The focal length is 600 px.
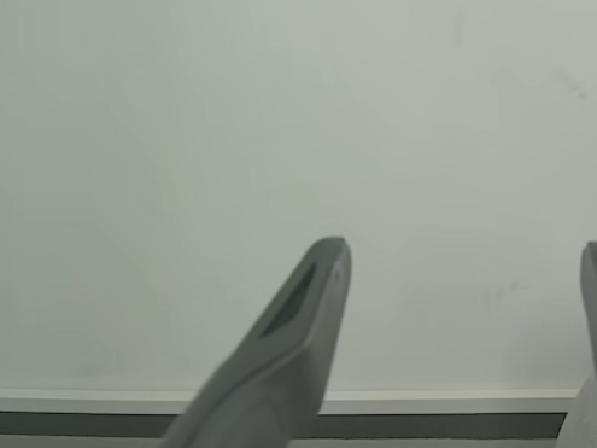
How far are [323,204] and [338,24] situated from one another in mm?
173

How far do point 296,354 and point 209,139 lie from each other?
507mm

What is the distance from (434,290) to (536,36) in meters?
0.28

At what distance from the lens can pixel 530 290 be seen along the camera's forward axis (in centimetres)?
57.4

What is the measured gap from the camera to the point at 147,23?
1.772 feet

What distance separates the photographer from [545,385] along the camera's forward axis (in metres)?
0.63

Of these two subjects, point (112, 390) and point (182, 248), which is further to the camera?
point (112, 390)

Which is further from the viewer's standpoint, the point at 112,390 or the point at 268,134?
the point at 112,390

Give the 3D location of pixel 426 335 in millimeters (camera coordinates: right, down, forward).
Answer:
(135, 121, 630)

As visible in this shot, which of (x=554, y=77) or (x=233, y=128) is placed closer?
(x=554, y=77)

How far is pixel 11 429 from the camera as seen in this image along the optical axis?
0.82 meters

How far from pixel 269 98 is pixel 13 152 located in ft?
0.83

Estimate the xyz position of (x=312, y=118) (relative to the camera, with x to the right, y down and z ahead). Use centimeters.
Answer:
(1.2, -9.4, 54.3)

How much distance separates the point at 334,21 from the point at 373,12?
0.03m

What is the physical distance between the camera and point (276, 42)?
1.700 feet

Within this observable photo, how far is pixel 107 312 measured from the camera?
70.6 cm

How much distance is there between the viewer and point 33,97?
602 millimetres

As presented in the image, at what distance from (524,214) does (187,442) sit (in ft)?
1.68

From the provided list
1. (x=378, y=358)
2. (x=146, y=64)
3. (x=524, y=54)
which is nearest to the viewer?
(x=524, y=54)

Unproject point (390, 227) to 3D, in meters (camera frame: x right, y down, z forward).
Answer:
(0.088, 0.005, 0.578)

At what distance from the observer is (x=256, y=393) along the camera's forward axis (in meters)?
0.08

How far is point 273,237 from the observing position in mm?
613

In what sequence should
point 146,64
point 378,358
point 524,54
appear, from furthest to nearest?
point 378,358
point 146,64
point 524,54
